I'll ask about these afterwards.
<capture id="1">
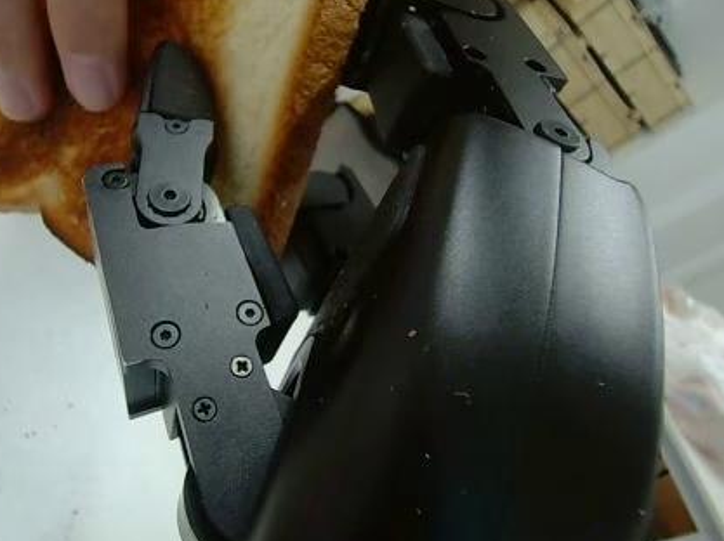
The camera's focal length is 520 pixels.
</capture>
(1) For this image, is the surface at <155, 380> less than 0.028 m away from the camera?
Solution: no
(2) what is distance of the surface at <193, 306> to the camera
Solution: The surface at <193, 306> sits about 0.072 m away.
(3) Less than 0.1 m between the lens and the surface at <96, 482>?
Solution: no
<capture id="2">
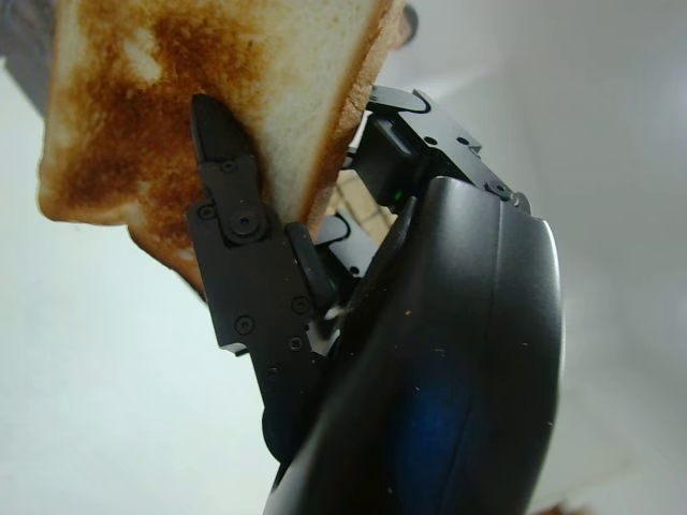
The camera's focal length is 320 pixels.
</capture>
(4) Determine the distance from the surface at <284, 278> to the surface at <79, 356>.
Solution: They're about 0.381 m apart.
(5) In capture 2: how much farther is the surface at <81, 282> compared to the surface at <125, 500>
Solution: My estimate is 0.064 m.
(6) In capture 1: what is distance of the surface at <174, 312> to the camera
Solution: Looks like 0.071 m.
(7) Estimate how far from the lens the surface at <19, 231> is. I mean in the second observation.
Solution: About 0.333 m.
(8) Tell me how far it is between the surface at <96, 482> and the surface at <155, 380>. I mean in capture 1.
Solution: Approximately 0.216 m.
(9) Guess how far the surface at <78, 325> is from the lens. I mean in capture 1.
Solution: 0.273 m.
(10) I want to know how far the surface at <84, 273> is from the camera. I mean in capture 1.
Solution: That's 0.291 m.
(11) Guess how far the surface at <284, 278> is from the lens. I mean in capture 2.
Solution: It's about 0.077 m away.
